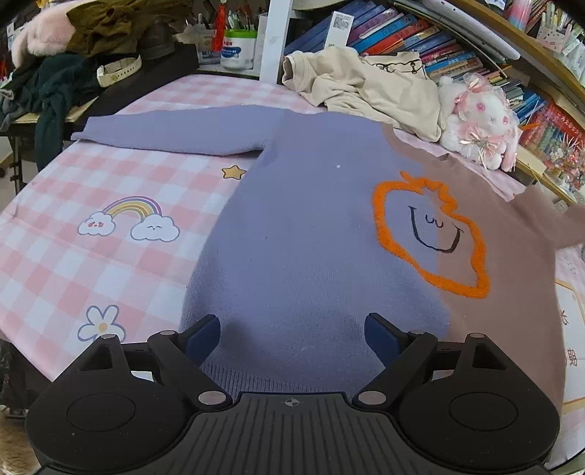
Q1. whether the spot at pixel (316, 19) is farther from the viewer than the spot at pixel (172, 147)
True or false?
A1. true

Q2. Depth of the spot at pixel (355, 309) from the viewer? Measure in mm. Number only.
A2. 174

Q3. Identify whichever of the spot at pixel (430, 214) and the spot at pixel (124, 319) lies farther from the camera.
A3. spot at pixel (430, 214)

